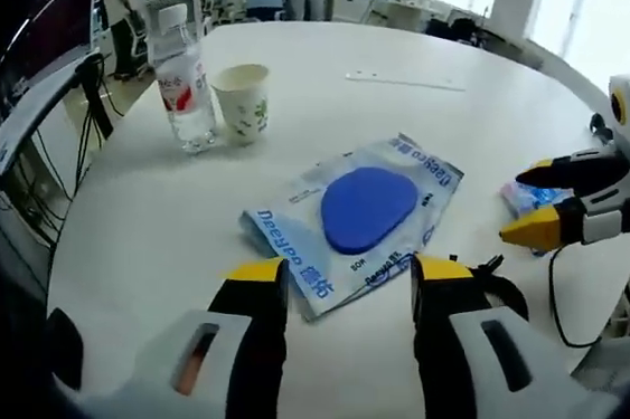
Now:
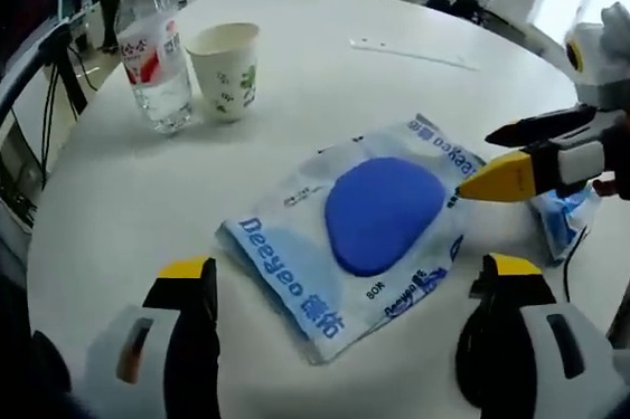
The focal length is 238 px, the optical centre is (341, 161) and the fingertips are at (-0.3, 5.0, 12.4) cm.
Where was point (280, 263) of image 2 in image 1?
[286, 242]
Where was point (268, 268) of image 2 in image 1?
[277, 244]
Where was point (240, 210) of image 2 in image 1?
[256, 204]
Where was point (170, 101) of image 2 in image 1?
[198, 126]
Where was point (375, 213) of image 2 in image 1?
[359, 208]
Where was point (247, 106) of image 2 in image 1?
[261, 131]
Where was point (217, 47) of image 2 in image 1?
[237, 85]
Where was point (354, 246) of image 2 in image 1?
[342, 232]
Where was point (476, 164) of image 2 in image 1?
[448, 171]
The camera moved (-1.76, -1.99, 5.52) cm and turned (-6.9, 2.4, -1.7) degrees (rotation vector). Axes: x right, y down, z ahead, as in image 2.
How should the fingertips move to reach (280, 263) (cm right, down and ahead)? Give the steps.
Match in image 1: (286, 242)
Lens distortion: small
Without the rotation = (286, 242) rotated by (6.9, -2.4, 1.7) degrees = (275, 210)
Shift in y = 210 − 263 = -53 px
Pixels from centre = 210 − 161 = 49 px
Depth = (focal length × move down − pixels from centre × move ahead) / shift = (238 × (-1.99) − 49 × 5.52) / (-53) = (-473.62 − 270.48) / (-53) = -744.1 / (-53) = 14.0 cm
Right of the camera ≈ -3.9 cm
Down from the camera ≈ 6.6 cm
Offset = (right, down, depth) − fingertips = (-3.9, 6.6, 14.0) − (-0.3, 5.0, 12.4) = (-3.6, 1.6, 1.6) cm
Between the fingers? no
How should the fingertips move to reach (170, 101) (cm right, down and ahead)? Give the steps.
Match in image 1: (198, 126)
Lens distortion: too large to triangulate
Depth ≈ 17.0 cm
Right of the camera ≈ -15.5 cm
Down from the camera ≈ -5.5 cm
Offset = (right, down, depth) − fingertips = (-15.5, -5.5, 17.0) − (-0.3, 5.0, 12.4) = (-15.2, -10.5, 4.6) cm
Between the fingers? no
